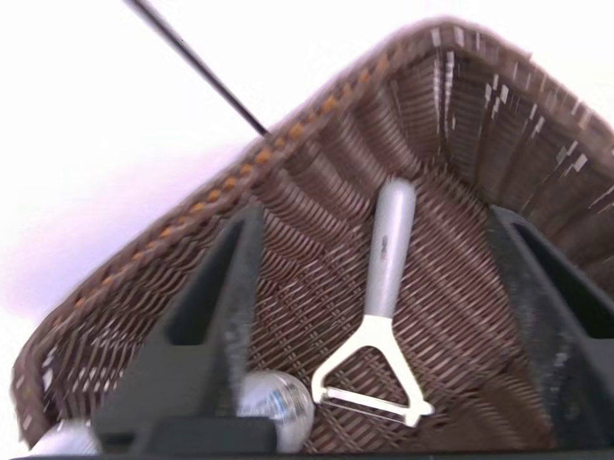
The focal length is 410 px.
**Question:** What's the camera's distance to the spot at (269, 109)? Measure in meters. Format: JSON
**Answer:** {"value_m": 0.201}

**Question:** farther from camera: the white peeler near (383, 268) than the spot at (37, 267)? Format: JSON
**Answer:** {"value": true}

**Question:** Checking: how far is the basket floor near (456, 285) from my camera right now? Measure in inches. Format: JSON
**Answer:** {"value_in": 10.1}

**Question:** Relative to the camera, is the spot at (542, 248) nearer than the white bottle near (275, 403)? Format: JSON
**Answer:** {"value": true}

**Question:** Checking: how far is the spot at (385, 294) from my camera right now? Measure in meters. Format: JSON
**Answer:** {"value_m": 0.263}

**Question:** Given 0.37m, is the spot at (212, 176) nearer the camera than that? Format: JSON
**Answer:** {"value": true}

